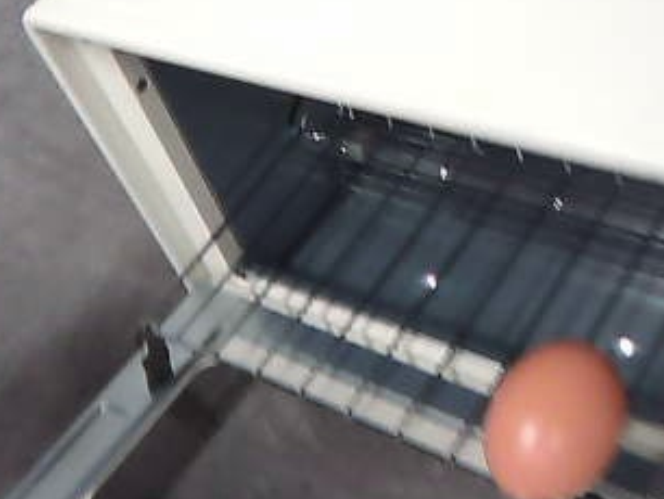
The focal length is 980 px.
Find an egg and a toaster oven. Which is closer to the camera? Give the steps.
Egg: pixel (556, 415), depth ≈ 33.6 cm
Toaster oven: pixel (461, 74), depth ≈ 28.1 cm
Depths: 28.1 < 33.6
Closer: toaster oven
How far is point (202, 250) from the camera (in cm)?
44.5
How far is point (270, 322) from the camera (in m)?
0.472
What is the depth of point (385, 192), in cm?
51.5
